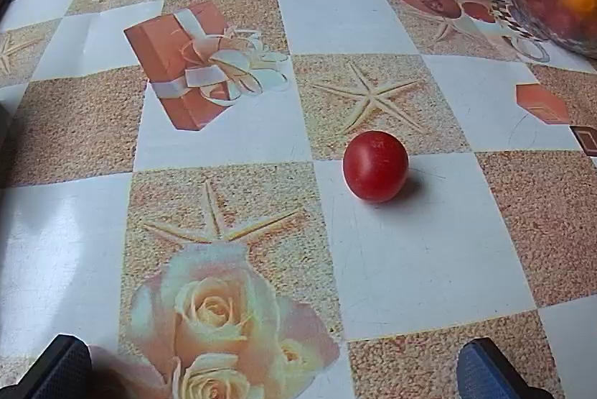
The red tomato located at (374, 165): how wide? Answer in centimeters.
about 2.1 centimeters
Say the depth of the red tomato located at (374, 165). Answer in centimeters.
about 13.4 centimeters
